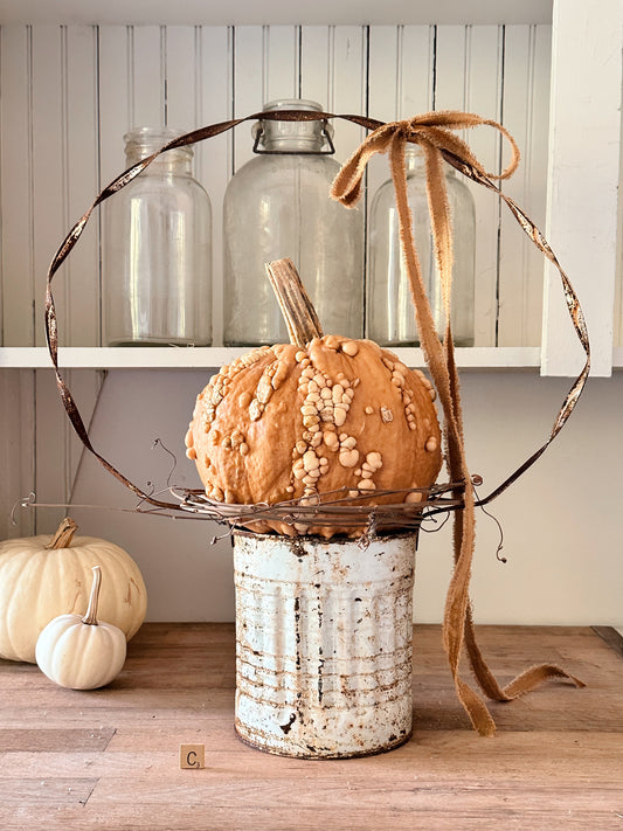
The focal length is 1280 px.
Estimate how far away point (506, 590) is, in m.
1.445
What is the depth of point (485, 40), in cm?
141.8
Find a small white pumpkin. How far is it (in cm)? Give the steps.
Position in the image: (82, 648)
Opposite edges: (64, 686), (101, 569)
Size in the image = √((101 - 64)² + (686 - 569)²) = 123 px
Actual size ≈ 11.3 cm
Depth = focal length × actual size / size in the image = 1280 × 11.3 / 123 = 117.6 cm
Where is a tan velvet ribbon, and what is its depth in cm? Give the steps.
Position in the image: (444, 364)
Opposite edges: (412, 120), (491, 733)
Size in the image = √((491 - 412)² + (733 - 120)²) = 618 px
Actual size ≈ 51.6 cm
Depth = focal length × actual size / size in the image = 1280 × 51.6 / 618 = 106.9 cm
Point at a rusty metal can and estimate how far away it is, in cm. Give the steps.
Position in the image: (323, 643)
Opposite edges: (320, 540), (325, 757)
Size in the image = √((325 - 320)² + (757 - 540)²) = 217 px
Actual size ≈ 17.8 cm
Depth = focal length × actual size / size in the image = 1280 × 17.8 / 217 = 105.0 cm
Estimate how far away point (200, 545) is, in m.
1.449
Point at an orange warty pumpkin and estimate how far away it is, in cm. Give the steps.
Position in the image: (315, 426)
Opposite edges: (186, 435), (436, 419)
Size in the image = √((436 - 186)² + (435 - 419)²) = 251 px
Actual size ≈ 20.2 cm
Depth = focal length × actual size / size in the image = 1280 × 20.2 / 251 = 103.0 cm
